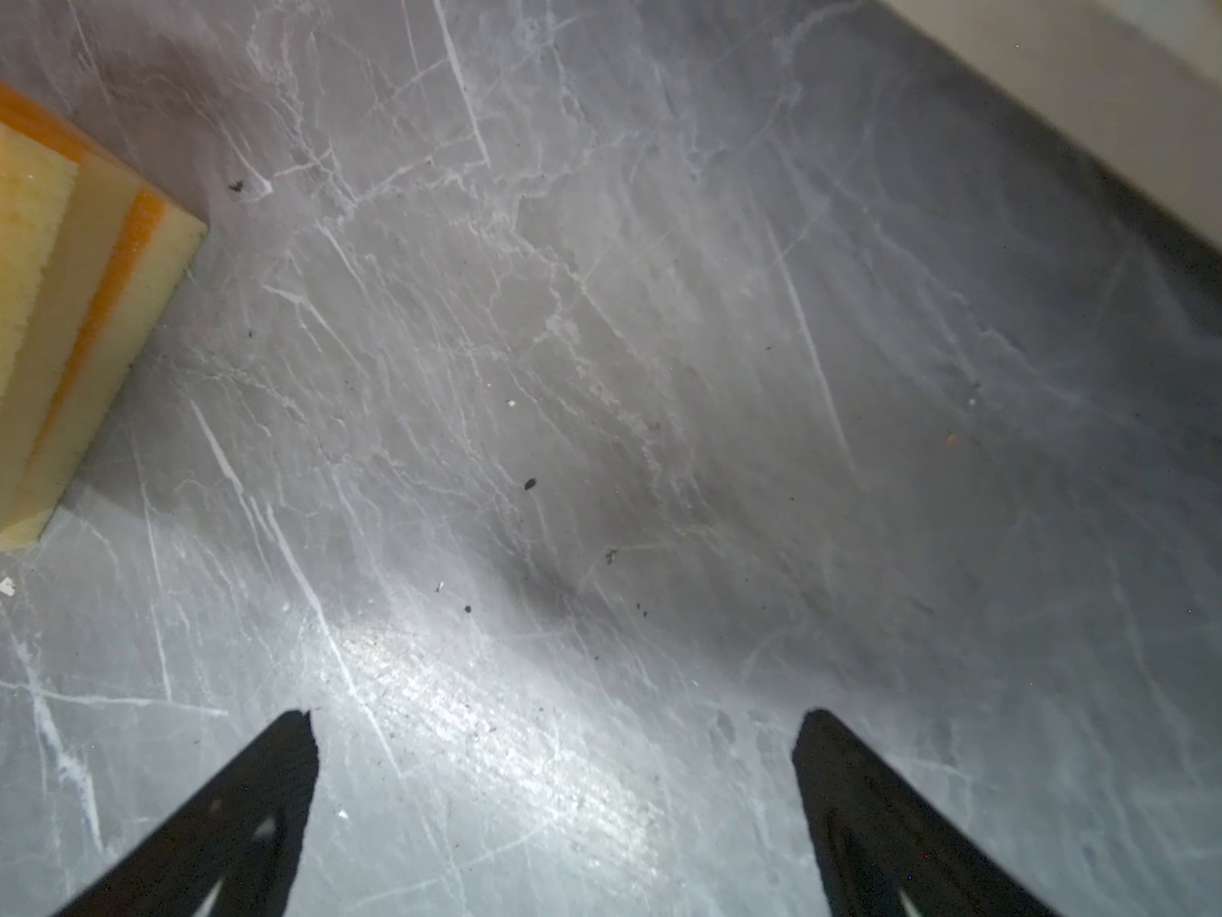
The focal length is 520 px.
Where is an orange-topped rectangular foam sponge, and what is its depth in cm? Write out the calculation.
Pixel: (160, 237)
Edges: (3, 549), (175, 204)
Apparent span = sqrt((175 - 3)^2 + (549 - 204)^2) = 385 px
Actual span ≈ 11.4 cm
Distance from the camera = focal length * actual span / apparent span = 520 * 11.4 / 385 = 15.4 cm
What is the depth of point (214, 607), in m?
0.159
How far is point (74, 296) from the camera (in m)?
0.137
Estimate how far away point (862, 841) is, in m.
0.076
